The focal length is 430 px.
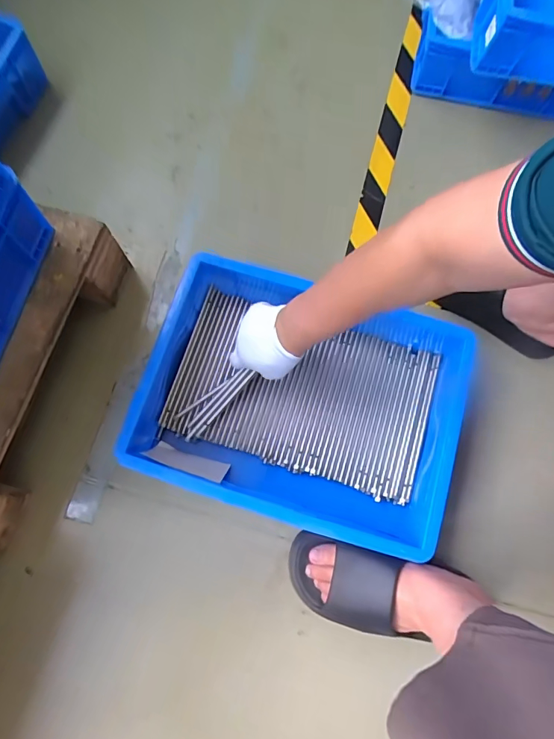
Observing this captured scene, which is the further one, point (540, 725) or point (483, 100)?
point (483, 100)

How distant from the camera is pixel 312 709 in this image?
56.1 centimetres

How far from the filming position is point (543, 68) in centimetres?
70.5

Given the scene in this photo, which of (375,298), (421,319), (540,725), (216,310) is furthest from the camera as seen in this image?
(216,310)

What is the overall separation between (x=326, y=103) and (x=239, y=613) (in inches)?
40.65

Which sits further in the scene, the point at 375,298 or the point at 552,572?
the point at 552,572

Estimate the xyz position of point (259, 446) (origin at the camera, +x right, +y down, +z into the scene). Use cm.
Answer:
(-2.5, 11.2, 62.8)

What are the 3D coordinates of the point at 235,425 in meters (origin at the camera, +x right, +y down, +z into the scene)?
(-0.059, 0.081, 0.621)

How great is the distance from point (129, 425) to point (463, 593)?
440 mm

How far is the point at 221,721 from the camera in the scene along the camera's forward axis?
53.0 centimetres

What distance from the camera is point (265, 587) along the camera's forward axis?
606mm

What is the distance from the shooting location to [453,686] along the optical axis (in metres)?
0.35

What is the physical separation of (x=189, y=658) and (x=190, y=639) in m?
0.02

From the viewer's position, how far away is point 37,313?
0.57m

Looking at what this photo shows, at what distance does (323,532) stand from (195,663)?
0.24 m

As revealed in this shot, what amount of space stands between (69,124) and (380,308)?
0.83 m

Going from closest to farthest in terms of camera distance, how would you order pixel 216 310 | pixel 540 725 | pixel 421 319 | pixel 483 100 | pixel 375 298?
1. pixel 540 725
2. pixel 375 298
3. pixel 421 319
4. pixel 216 310
5. pixel 483 100

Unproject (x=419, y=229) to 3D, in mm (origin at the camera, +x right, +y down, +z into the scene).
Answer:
(116, -113, 351)

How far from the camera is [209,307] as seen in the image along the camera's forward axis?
0.69 m

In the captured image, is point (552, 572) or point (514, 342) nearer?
point (552, 572)

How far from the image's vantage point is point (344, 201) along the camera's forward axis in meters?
1.03

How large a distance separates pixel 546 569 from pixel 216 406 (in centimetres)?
53.2

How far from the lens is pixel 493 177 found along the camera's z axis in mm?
315
